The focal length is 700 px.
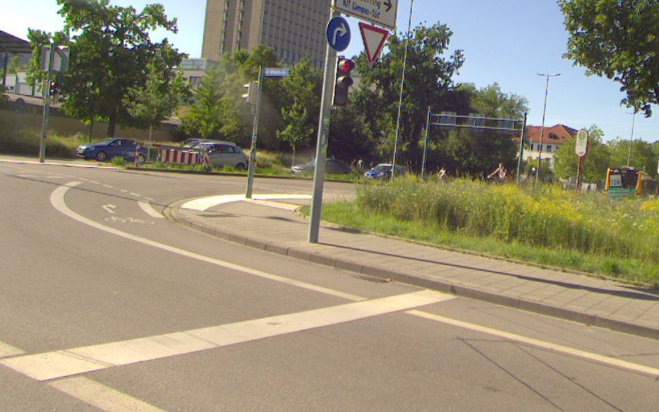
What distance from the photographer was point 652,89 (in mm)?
23922

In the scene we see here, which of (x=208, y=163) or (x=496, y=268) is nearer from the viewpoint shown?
(x=496, y=268)

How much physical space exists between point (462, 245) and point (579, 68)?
16.4 metres

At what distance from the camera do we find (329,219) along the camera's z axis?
50.5 ft

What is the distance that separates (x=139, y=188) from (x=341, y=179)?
22241 millimetres

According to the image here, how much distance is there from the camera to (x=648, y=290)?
10639 mm

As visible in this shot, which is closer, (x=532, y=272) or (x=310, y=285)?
(x=310, y=285)

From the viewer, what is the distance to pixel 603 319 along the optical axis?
27.5 ft

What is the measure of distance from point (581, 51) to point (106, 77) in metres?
38.3

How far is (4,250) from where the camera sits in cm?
905

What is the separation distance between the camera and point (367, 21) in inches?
484

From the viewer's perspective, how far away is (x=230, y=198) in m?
19.3

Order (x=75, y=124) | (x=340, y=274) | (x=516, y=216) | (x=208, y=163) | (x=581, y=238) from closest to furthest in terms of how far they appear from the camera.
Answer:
(x=340, y=274)
(x=581, y=238)
(x=516, y=216)
(x=208, y=163)
(x=75, y=124)

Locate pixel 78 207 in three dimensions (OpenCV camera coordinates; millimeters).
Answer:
(-5106, 5, 14850)

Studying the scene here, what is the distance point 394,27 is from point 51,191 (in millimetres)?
9036

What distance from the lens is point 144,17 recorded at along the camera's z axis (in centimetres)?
5742

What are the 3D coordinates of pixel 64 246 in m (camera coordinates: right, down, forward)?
(-3.58, 0.53, 9.92)

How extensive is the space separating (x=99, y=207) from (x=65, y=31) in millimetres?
42444

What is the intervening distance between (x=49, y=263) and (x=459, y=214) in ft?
28.7

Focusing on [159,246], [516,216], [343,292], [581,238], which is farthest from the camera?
[516,216]

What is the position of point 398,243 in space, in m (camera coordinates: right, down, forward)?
(1.35, 0.68, 13.40)

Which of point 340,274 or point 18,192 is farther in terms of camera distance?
point 18,192

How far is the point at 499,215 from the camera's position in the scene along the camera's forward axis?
1417 cm
